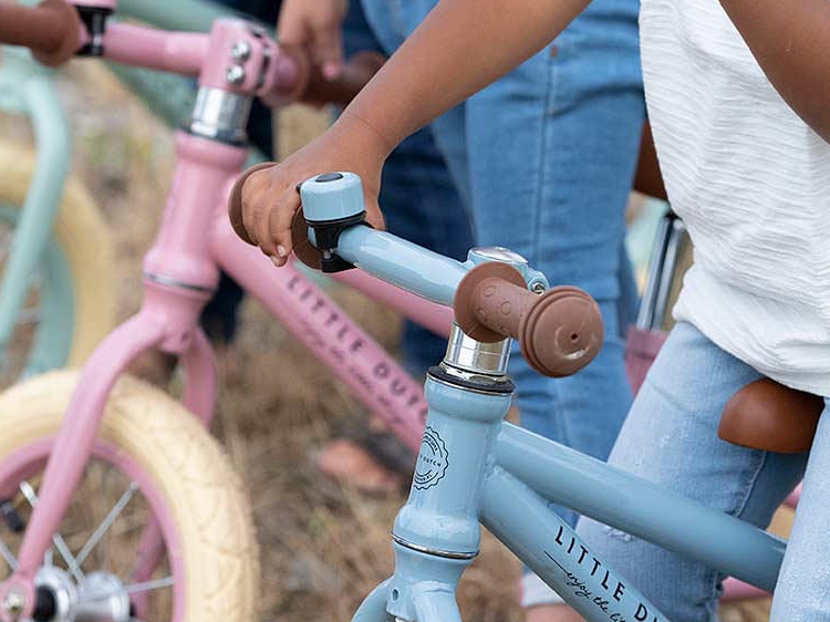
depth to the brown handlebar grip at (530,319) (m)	1.24
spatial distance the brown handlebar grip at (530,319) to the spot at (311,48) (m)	0.72
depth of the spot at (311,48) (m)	1.89
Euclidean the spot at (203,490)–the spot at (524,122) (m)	0.34
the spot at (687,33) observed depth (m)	1.39
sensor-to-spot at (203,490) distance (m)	1.72
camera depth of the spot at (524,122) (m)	1.68
